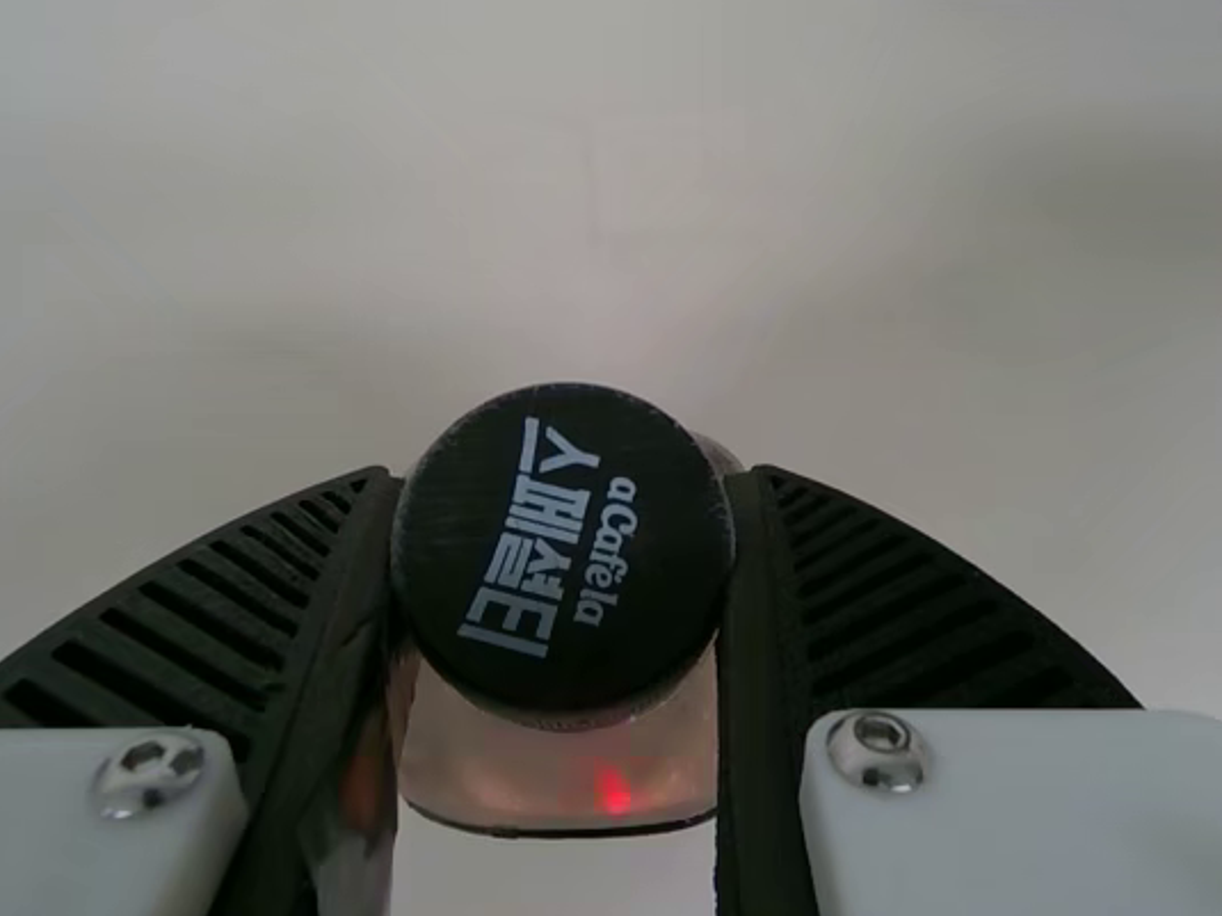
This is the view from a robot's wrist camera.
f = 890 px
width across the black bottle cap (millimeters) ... 39
